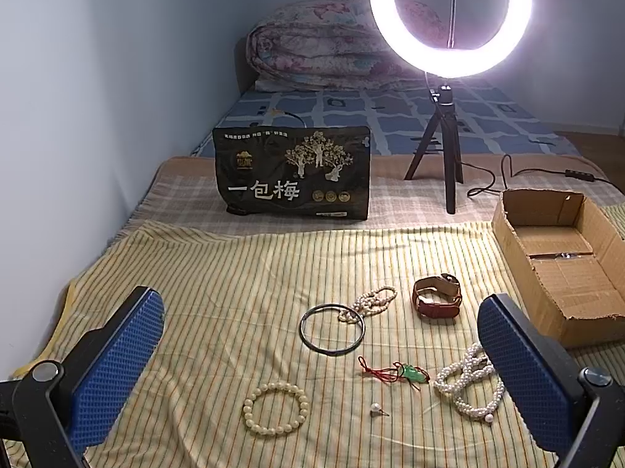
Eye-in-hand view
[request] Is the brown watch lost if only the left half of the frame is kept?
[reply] yes
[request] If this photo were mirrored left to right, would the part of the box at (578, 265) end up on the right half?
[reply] no
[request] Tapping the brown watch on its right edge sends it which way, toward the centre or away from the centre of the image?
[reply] toward the centre
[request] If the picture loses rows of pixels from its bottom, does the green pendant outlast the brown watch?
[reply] no
